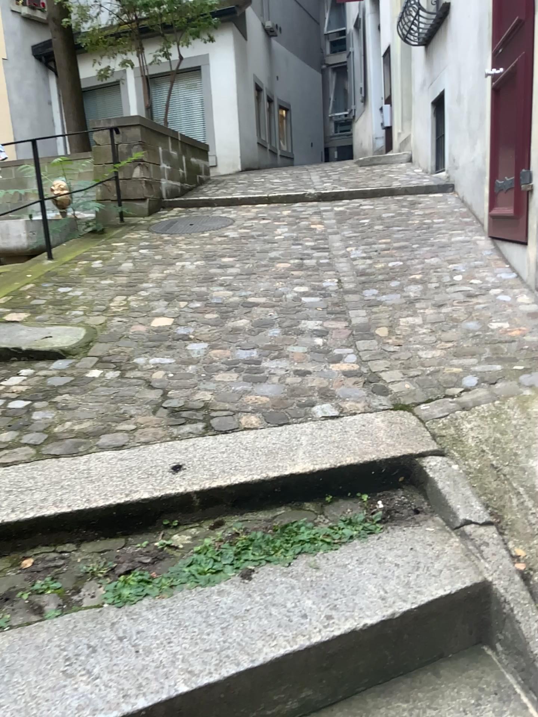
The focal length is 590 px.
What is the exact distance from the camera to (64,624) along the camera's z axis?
125 cm

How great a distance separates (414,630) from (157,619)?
56 cm

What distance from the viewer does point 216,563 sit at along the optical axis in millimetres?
1436

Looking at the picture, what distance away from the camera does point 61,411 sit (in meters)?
2.11

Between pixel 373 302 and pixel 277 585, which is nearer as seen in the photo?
pixel 277 585

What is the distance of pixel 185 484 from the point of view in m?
1.65

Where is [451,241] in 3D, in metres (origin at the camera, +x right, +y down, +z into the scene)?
(1.19, -0.71, 3.85)

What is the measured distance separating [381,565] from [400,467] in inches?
17.8

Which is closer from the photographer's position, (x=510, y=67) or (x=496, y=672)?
(x=496, y=672)

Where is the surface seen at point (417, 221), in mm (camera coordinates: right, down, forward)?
(1135, -981, 4508)

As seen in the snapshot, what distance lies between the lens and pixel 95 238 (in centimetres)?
474

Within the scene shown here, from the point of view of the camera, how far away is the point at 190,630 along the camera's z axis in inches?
48.0

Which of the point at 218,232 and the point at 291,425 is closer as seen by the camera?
the point at 291,425

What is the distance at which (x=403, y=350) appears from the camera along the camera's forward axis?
2.47m

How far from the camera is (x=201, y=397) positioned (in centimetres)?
218

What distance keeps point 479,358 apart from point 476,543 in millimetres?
1003

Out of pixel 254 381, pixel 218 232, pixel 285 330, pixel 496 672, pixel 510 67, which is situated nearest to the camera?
pixel 496 672

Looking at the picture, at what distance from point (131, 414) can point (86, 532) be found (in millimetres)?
555

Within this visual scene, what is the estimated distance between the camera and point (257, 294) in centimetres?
326

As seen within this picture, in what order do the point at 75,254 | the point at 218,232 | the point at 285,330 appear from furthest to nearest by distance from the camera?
1. the point at 218,232
2. the point at 75,254
3. the point at 285,330

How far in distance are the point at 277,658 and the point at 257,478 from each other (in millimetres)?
576

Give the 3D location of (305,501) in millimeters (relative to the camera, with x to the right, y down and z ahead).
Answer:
(108, 432, 1705)

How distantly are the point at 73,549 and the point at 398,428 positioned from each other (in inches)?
40.6
